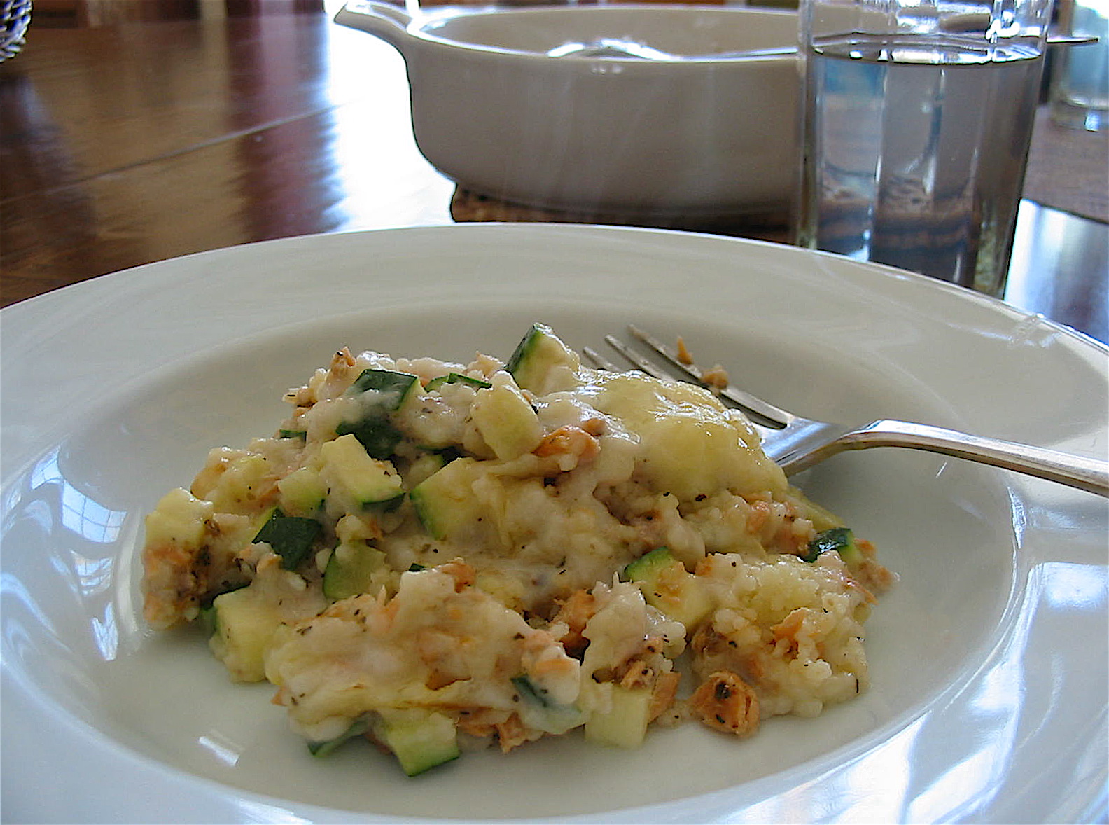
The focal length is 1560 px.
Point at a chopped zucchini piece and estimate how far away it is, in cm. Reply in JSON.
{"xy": [243, 632], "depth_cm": 29.8}
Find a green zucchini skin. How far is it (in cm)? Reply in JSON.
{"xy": [290, 537], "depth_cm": 31.0}
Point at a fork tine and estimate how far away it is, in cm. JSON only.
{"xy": [727, 393], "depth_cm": 37.8}
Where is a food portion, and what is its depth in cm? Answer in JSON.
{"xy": [509, 562], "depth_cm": 31.0}
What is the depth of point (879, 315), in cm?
38.8
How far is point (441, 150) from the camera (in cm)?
50.8
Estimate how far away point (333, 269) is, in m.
0.409
